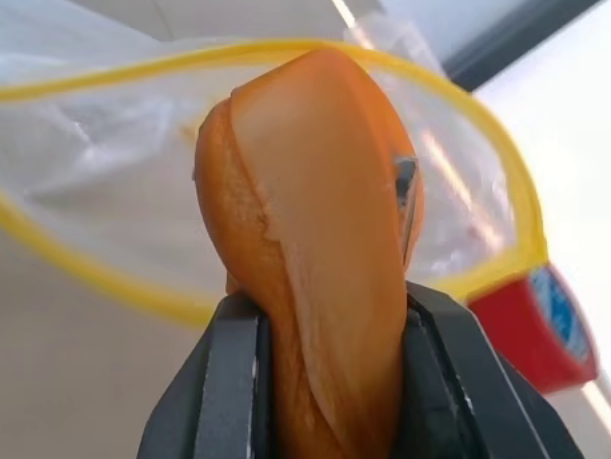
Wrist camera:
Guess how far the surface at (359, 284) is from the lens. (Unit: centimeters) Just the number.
6.8

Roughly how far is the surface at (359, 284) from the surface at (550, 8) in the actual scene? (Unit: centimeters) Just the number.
80.7

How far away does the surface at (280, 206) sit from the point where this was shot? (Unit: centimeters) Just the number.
7.0

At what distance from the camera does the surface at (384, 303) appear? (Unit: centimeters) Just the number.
6.8

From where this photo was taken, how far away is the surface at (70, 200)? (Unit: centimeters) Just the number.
17.6

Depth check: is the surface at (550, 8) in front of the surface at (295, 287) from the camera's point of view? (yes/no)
No

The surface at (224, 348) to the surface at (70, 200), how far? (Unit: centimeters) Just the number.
13.6

